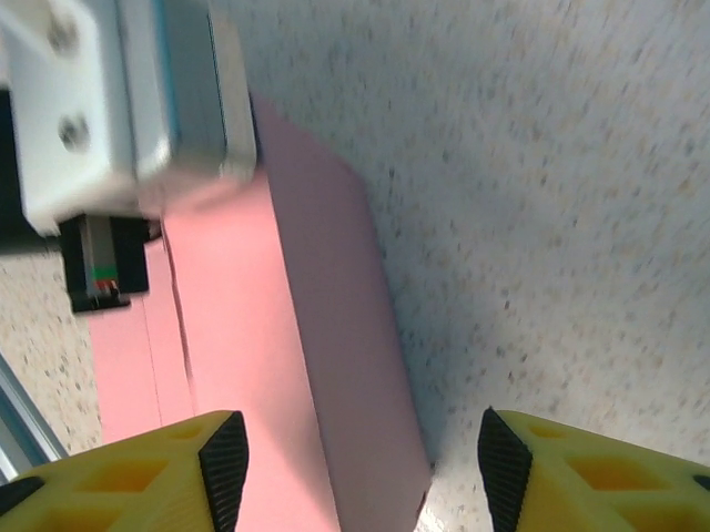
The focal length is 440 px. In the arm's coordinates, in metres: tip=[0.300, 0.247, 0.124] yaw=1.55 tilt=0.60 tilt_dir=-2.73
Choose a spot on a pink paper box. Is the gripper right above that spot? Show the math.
Pink paper box: pixel (264, 320)
Where the gripper would land: (429, 362)
Gap right in the image ≈ -0.031 m
Gap up in the image ≈ 0.023 m
Image right, in the arm's axes = (cos(yaw), sin(yaw)) = (cos(1.55), sin(1.55)) = (0.021, 1.000)
Image up, in the arm's axes = (-sin(yaw), cos(yaw)) = (-1.000, 0.021)
Move = gap right × image right + gap up × image up = -0.031 × (0.021, 1.000) + 0.023 × (-1.000, 0.021) = (-0.024, -0.031) m
Goal = tip + move = (0.300, 0.247) + (-0.024, -0.031) = (0.276, 0.216) m
Length of the move = √((-0.024)² + (-0.031)²) = 0.039 m
Lined up (within 0.02 m)? 0.039 ≥ 0.02, so no
